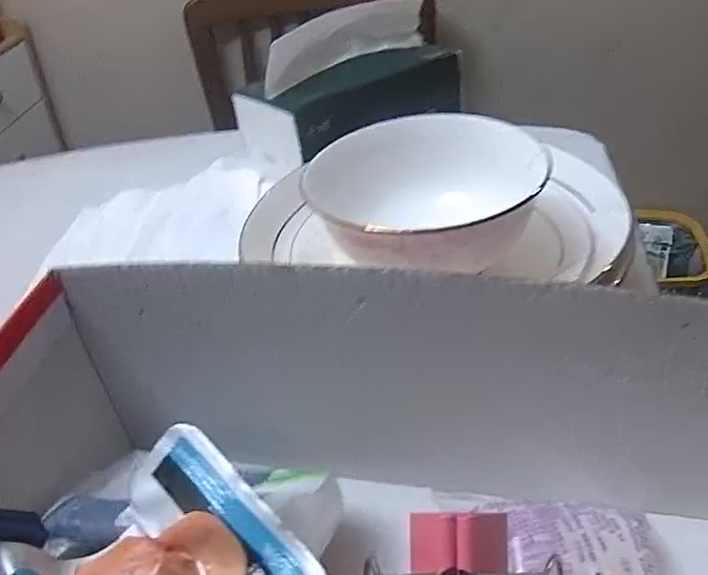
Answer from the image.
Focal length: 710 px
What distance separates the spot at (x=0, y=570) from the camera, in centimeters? 18.7 centimeters.
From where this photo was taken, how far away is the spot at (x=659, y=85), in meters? 1.152 meters.
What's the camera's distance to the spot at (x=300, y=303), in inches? 10.0 inches.
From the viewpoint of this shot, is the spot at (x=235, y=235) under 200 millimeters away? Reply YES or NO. NO.
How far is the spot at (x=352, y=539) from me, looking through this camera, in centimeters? 27.7 centimeters.
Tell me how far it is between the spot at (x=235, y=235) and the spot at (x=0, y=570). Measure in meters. 0.320 meters.
